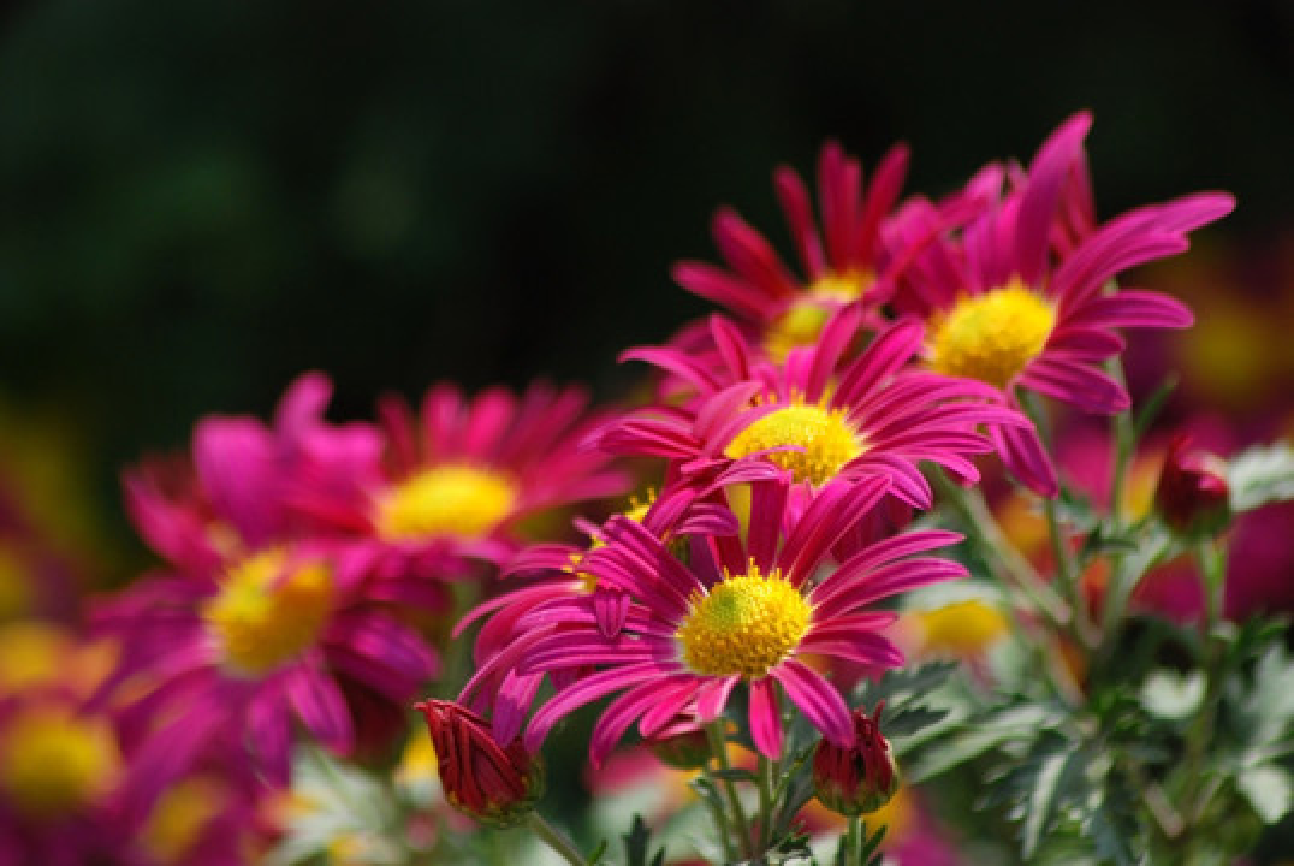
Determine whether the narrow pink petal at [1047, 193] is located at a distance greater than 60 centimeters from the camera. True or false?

false

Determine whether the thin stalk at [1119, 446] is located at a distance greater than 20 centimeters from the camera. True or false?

true

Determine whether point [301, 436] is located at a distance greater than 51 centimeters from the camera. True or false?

false

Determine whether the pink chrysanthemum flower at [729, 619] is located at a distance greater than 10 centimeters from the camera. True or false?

true

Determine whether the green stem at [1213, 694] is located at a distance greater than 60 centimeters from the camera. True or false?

false

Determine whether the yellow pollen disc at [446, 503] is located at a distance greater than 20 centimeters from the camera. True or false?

true

